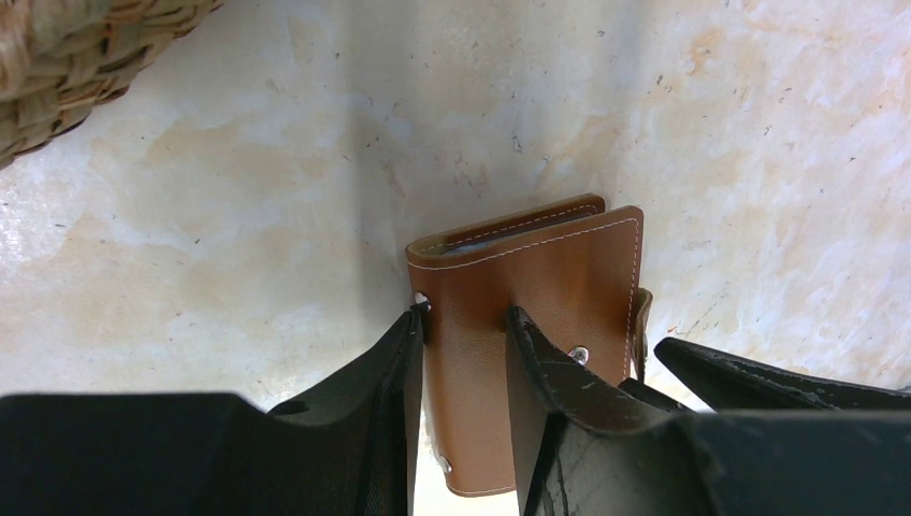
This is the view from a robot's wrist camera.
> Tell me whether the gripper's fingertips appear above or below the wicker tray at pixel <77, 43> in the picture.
below
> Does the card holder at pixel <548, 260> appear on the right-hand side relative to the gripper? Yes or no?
yes
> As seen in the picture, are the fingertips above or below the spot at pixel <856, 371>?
above
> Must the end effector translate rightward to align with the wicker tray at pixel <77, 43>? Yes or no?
no
